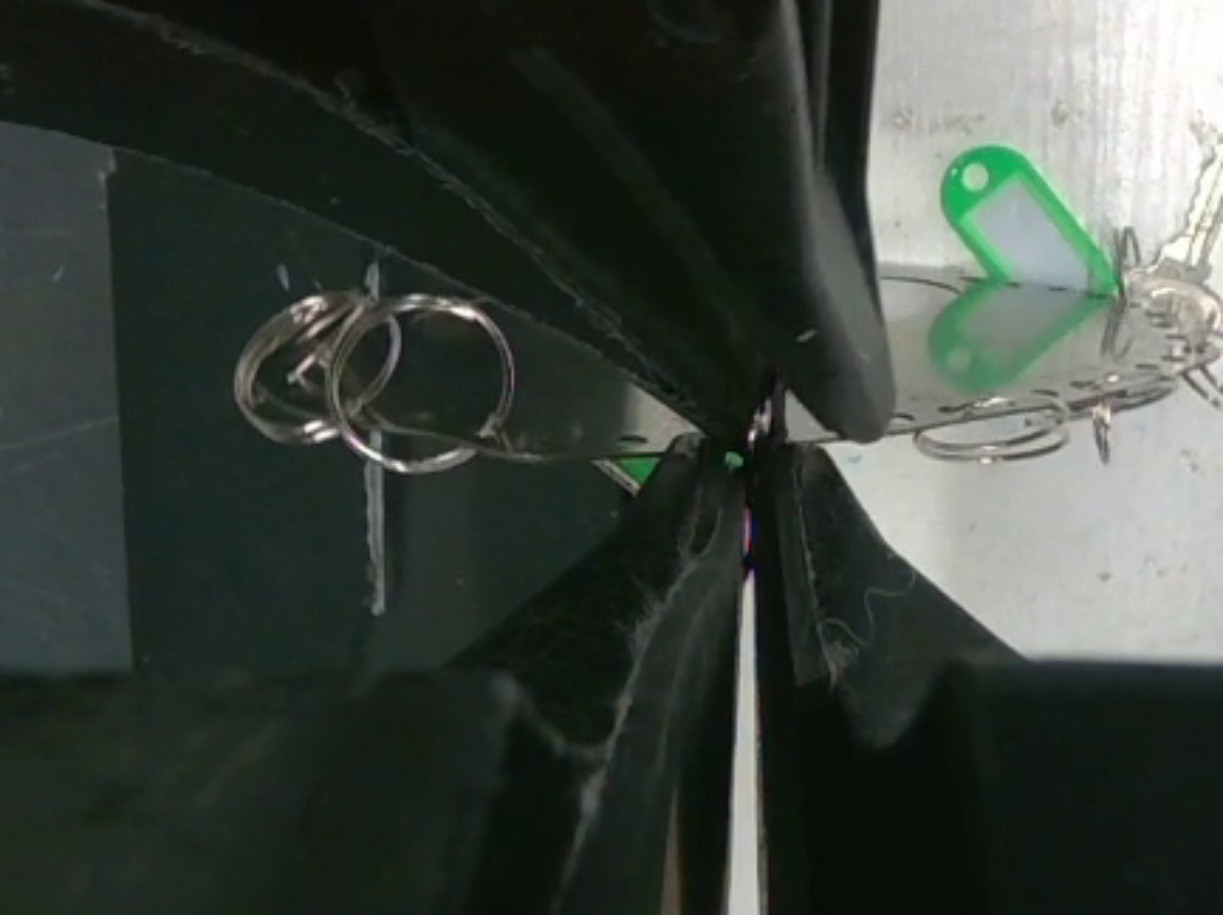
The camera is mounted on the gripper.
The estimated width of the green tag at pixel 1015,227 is 2.3cm.
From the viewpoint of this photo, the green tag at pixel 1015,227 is 28.1cm away.
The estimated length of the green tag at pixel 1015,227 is 4.0cm.
